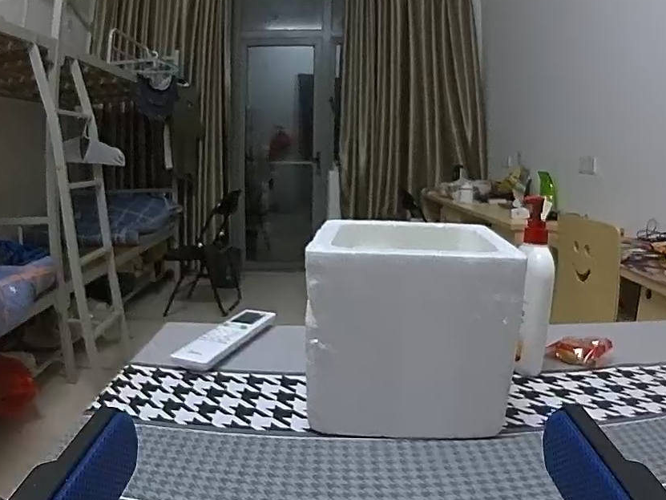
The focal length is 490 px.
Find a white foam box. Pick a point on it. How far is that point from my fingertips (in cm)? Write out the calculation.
Where the fingertips would meet: pixel (337, 394), depth ≈ 13.1 cm
White foam box: pixel (413, 323), depth ≈ 37.4 cm
Forward = object depth − fingertip depth = 37.4 − 13.1 = 24.3 cm
Right of the fingertips ≈ 5.8 cm
Down from the fingertips ≈ 1.0 cm
Straight-line distance = √(forward² + right² + down²) = √(24.3² + 5.8² + 1.0²) = 25.0 cm
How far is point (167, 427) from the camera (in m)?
0.401
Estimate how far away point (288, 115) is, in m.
3.999
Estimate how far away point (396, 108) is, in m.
3.816
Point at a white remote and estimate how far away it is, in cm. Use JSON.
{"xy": [203, 352], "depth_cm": 52.9}
